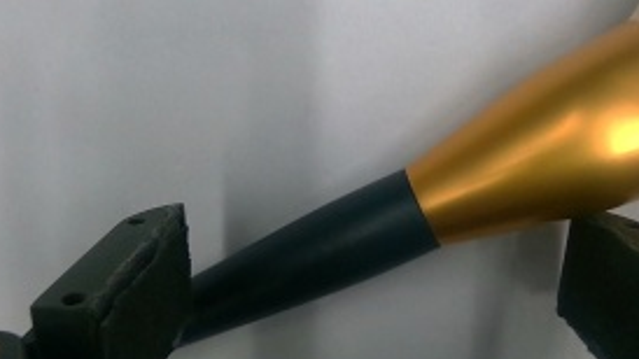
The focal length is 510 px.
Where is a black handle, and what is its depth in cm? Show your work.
Position in the image: (327, 257)
Edges: (278, 229), (310, 299)
Span in pixels = √((310 − 278)² + (299 − 229)²) = 77 px
Actual span ≈ 1.4 cm
Distance = focal length × actual span / span in pixels = 510 × 1.4 / 77 = 9.3 cm
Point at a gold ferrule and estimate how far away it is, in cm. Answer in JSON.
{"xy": [572, 134], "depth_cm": 7.6}
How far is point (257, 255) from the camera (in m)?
0.095
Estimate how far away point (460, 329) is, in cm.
11.7
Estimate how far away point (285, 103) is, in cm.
11.1
